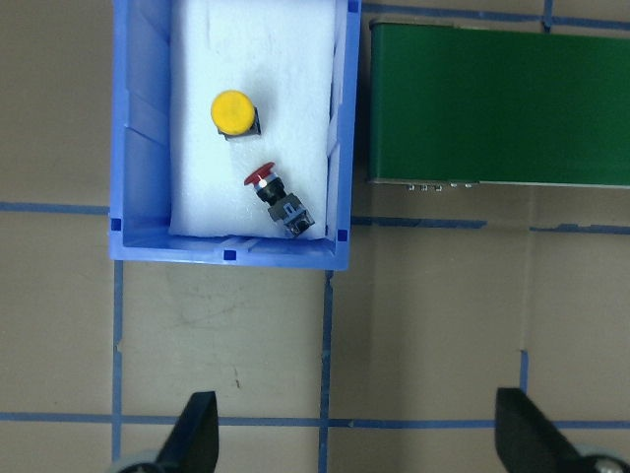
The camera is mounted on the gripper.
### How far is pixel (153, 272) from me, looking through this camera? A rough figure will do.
52 centimeters.

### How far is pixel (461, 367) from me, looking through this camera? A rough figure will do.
Around 55 centimeters.

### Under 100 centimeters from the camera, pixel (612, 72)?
yep

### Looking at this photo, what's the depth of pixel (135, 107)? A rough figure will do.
39 centimeters or so.

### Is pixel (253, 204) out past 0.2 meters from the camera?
yep

